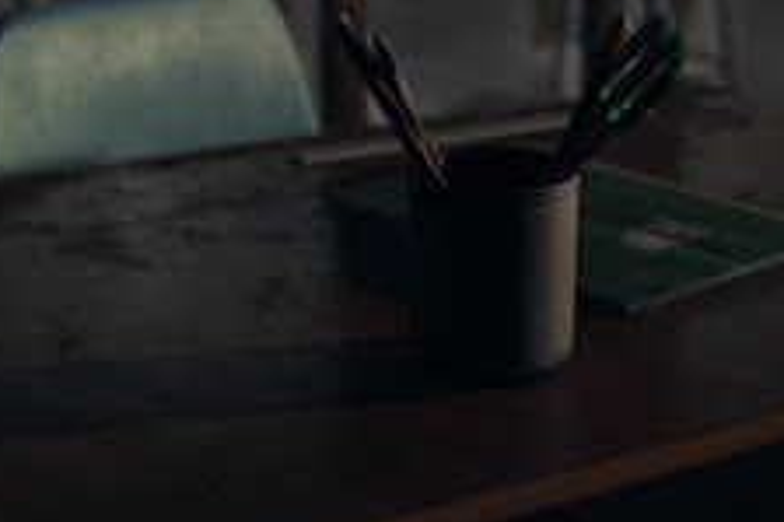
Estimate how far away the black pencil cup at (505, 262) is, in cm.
75.7
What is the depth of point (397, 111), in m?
0.771
